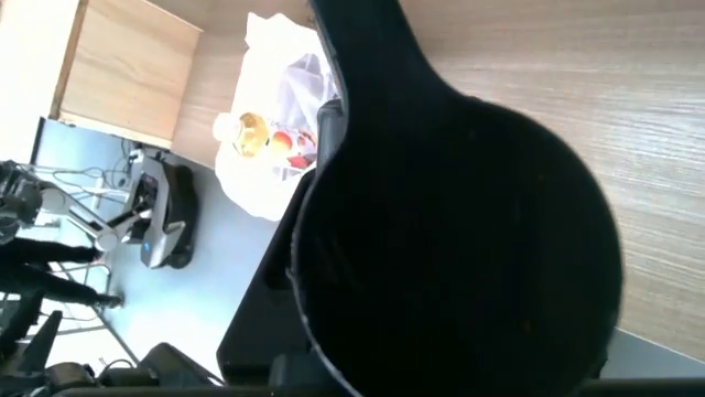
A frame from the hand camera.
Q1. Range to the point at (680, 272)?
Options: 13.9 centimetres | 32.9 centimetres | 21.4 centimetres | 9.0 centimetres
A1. 32.9 centimetres

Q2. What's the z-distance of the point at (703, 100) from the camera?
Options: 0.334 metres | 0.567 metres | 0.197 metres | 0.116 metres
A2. 0.334 metres

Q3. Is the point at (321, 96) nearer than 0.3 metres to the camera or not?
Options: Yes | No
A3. No

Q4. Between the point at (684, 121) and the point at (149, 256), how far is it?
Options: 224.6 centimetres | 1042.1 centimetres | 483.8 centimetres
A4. 224.6 centimetres

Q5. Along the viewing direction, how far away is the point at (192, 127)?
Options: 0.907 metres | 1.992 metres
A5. 0.907 metres

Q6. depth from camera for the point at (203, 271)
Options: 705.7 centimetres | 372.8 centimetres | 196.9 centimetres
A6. 196.9 centimetres

